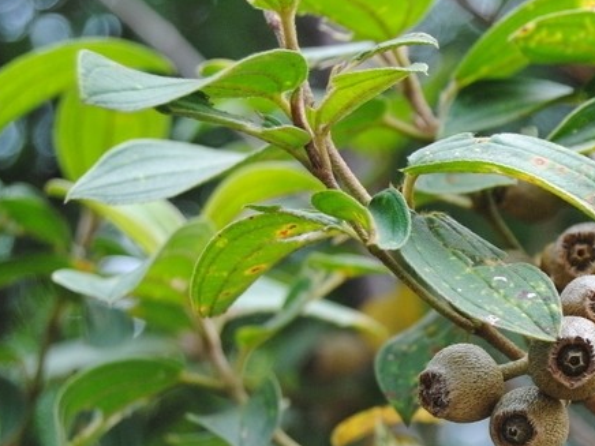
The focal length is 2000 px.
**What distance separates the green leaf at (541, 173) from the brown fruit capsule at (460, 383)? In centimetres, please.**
Around 3.1 centimetres.

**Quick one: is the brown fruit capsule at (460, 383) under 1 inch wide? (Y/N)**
Y.

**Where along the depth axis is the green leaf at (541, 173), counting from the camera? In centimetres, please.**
Around 27.4 centimetres.

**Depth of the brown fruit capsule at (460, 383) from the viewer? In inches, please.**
Around 10.9 inches.

